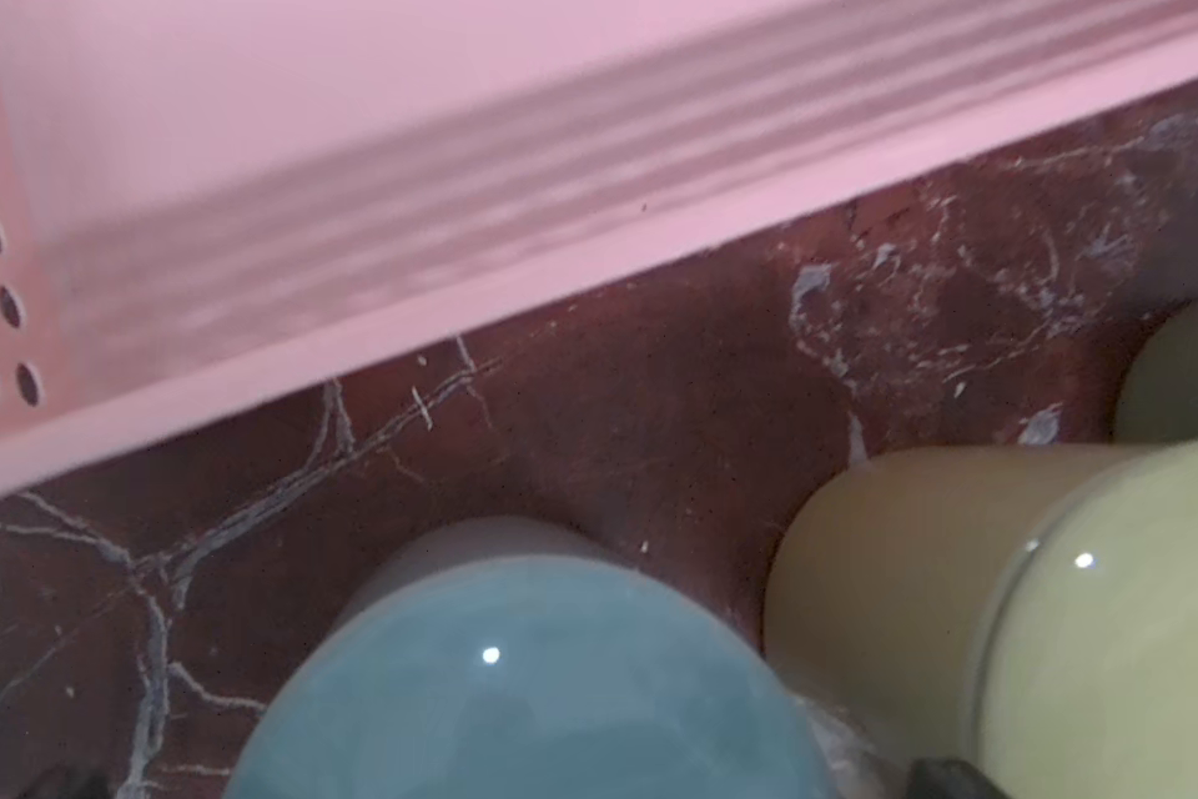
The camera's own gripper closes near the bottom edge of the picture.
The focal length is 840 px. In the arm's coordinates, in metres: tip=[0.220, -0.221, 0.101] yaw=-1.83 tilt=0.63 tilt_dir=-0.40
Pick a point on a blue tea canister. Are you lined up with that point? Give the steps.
Blue tea canister: at (528, 785)
Going straight down, the gripper lands at: (505, 797)
Gap right in the image ≈ 0.001 m
Gap up in the image ≈ 0.007 m
Image right, in the arm's axes = (cos(yaw), sin(yaw)) = (cos(-1.83), sin(-1.83)) = (-0.256, -0.967)
Image up, in the arm's axes = (-sin(yaw), cos(yaw)) = (0.967, -0.256)
Move = gap right × image right + gap up × image up = 0.001 × (-0.256, -0.967) + 0.007 × (0.967, -0.256) = (0.007, -0.003) m
New position = tip + move = (0.220, -0.221) + (0.007, -0.003) = (0.227, -0.224) m
Length of the move = √(0.007² + (-0.003)²) = 0.008 m
Lined up (within 0.02 m)? 0.008 < 0.02, so yes
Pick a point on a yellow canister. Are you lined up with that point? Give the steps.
Yellow canister: at (1189, 654)
Going straight down, the gripper lands at: (505, 797)
Gap right in the image ≈ 0.087 m
Gap up in the image ≈ 0.013 m
Image right, in the arm's axes = (cos(yaw), sin(yaw)) = (cos(-1.83), sin(-1.83)) = (-0.256, -0.967)
Image up, in the arm's axes = (-sin(yaw), cos(yaw)) = (0.967, -0.256)
Move = gap right × image right + gap up × image up = 0.087 × (-0.256, -0.967) + 0.013 × (0.967, -0.256) = (-0.010, -0.087) m
New position = tip + move = (0.220, -0.221) + (-0.010, -0.087) = (0.210, -0.308) m
Length of the move = √((-0.010)² + (-0.087)²) = 0.088 m
Lined up (within 0.02 m)? 0.088 ≥ 0.02, so no
